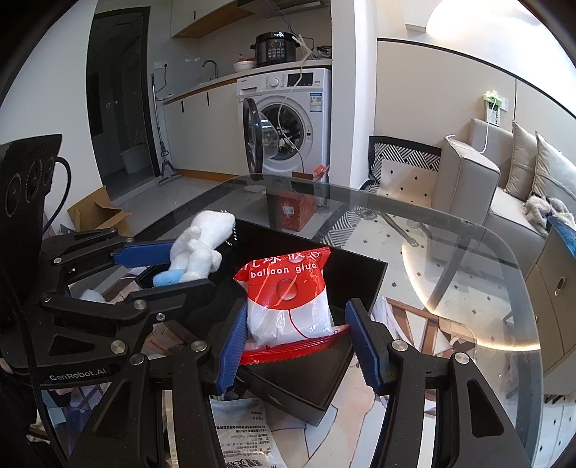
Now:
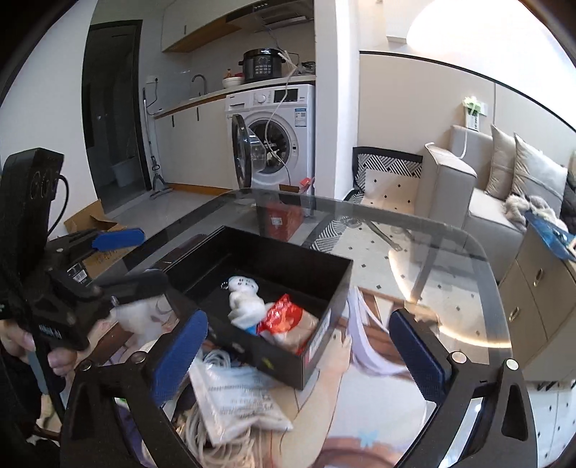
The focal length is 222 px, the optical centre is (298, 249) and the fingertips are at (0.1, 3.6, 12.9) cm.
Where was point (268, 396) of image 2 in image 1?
[267, 438]
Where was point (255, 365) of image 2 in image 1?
[258, 395]
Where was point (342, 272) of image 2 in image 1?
[377, 280]
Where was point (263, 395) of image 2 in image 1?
[260, 436]
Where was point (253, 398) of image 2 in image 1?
[246, 441]
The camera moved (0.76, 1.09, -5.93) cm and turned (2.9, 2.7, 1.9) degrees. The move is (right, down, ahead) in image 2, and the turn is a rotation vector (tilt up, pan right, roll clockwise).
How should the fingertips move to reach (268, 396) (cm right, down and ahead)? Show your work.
In image 1: (267, 438)
Lens distortion: too large to triangulate
Estimated depth ≈ 16.7 cm
Right of the camera ≈ -2.7 cm
Down from the camera ≈ 13.3 cm
From the fingertips = (right, down, depth) − fingertips = (-2.7, 13.3, 16.7) − (0.1, 3.6, 12.9) = (-2.8, 9.7, 3.8) cm
Is that point where the fingertips would close? no
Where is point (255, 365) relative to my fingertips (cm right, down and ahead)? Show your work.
In image 1: (258, 395)
Lens distortion: too large to triangulate
Estimated depth ≈ 18.3 cm
Right of the camera ≈ -4.1 cm
Down from the camera ≈ 10.8 cm
From the fingertips = (right, down, depth) − fingertips = (-4.1, 10.8, 18.3) − (0.1, 3.6, 12.9) = (-4.2, 7.2, 5.4) cm
Is that point where the fingertips would close? no
